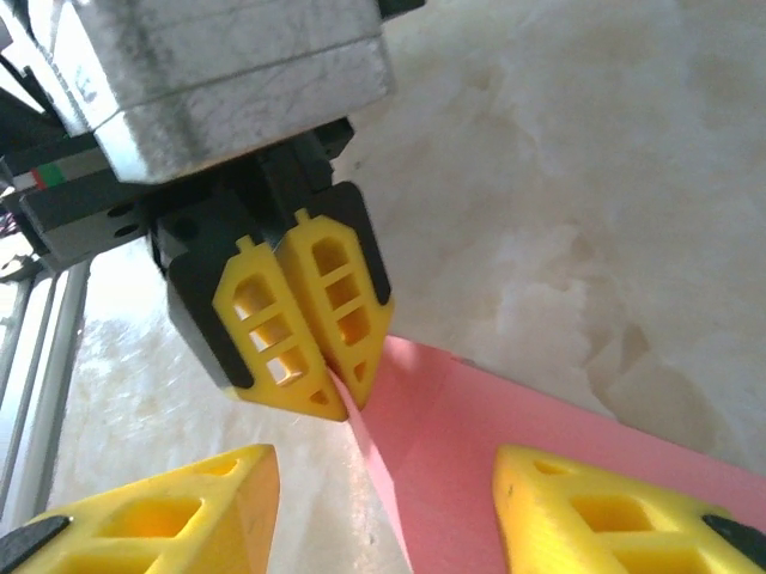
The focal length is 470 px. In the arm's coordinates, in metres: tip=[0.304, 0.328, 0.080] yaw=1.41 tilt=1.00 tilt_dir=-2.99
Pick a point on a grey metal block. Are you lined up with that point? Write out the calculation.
Grey metal block: at (228, 84)
Where the gripper would land if lowered vertically: (479, 492)
Error right in the image ≈ 0.008 m, ignoring height (the point only appears left of the landing spot because of the viewpoint)
Error up in the image ≈ 0.040 m
Image right, in the arm's axes = (cos(yaw), sin(yaw)) = (cos(1.41), sin(1.41)) = (0.160, 0.987)
Image up, in the arm's axes = (-sin(yaw), cos(yaw)) = (-0.987, 0.160)
Move = error right · image right + error up · image up = 0.008 · (0.160, 0.987) + 0.040 · (-0.987, 0.160) = (-0.038, 0.014) m
Goal = tip + move = (0.304, 0.328) + (-0.038, 0.014) = (0.266, 0.342) m
Length of the move = √((-0.038)² + 0.014²) = 0.040 m
Lined up (within 0.02 m)? 0.040 ≥ 0.02, so no
